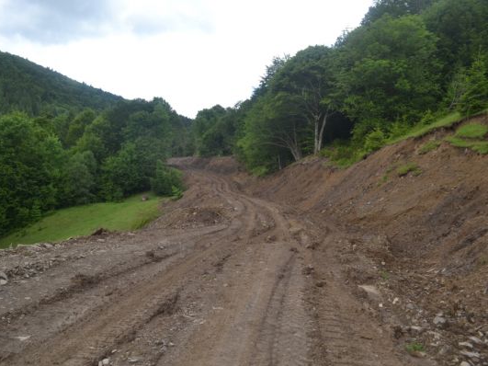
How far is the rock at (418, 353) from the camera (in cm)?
618.0
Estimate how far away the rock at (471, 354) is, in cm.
610.4
